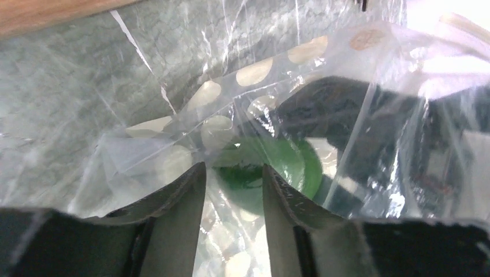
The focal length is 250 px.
[request] How far must the arm move sideways so the gripper is aligned with the wooden board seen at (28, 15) in centimetres?
[reply] left 9.2
[request] How far must the end effector move forward until its tips are level with the wooden board in centimetres? Digits only.
[reply] 3.2
